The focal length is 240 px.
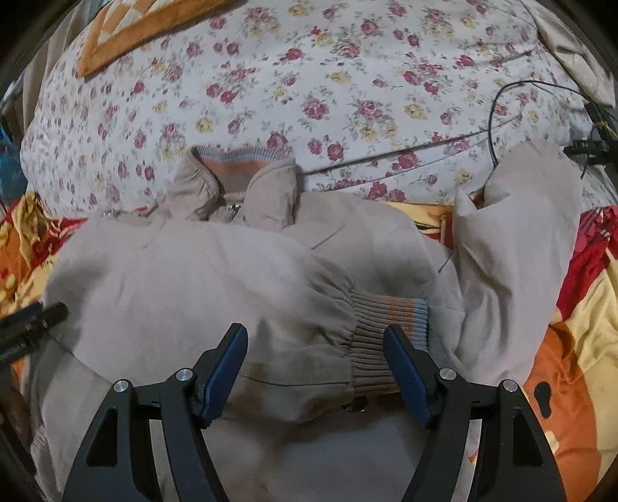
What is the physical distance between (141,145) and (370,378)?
1.284 feet

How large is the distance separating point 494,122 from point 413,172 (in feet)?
0.51

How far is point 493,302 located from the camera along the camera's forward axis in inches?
4.77

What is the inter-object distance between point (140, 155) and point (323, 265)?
0.32 metres

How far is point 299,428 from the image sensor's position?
0.11 metres

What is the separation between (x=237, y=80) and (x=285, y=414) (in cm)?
35.0

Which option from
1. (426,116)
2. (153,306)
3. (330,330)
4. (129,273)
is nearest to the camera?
(330,330)

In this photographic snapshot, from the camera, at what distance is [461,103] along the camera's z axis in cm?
21.0

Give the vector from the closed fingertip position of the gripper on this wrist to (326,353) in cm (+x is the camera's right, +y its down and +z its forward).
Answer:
(0.6, 0.9, -1.4)

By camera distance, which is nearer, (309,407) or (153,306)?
(309,407)

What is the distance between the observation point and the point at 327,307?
0.435ft

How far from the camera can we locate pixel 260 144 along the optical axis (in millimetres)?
246

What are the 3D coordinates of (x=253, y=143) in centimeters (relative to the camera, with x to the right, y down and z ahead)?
(-7.0, -14.2, 24.6)

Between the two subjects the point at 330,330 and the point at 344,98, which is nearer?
the point at 330,330

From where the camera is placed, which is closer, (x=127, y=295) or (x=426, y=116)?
(x=127, y=295)

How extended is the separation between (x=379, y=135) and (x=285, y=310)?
0.719 feet

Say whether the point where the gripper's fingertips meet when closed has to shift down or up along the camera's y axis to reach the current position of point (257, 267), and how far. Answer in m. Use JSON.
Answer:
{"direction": "up", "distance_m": 0.034}

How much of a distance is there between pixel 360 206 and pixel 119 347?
0.24 meters

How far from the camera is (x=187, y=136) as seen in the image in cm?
24.5

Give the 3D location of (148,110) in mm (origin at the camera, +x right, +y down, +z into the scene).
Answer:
(-250, -234, 236)

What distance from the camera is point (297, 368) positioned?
0.11 m

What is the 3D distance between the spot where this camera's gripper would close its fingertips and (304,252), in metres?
0.05

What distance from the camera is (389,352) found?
102 millimetres

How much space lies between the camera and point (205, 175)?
0.789 feet

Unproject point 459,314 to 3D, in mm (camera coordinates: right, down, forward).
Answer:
(87, 30, 119)

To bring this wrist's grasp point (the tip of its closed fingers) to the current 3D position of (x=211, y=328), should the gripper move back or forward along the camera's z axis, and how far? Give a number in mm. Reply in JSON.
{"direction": "forward", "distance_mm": 23}

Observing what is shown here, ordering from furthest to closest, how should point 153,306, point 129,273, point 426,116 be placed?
point 426,116 → point 129,273 → point 153,306
